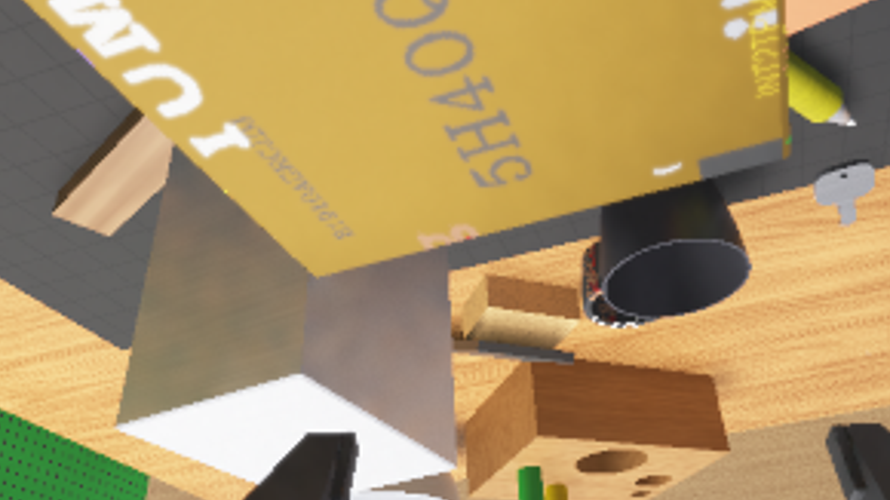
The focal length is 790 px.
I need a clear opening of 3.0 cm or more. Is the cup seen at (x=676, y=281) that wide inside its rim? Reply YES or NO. YES.
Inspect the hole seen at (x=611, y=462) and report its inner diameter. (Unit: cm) 4.7 cm.
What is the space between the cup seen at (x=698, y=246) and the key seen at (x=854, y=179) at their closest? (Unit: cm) 5.0 cm.
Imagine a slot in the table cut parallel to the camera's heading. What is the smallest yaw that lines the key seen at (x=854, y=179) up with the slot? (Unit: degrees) 25°.
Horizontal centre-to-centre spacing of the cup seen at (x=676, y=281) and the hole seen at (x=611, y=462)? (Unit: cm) 21.5 cm.
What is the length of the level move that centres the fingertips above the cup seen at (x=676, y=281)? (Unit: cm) 14.1 cm.
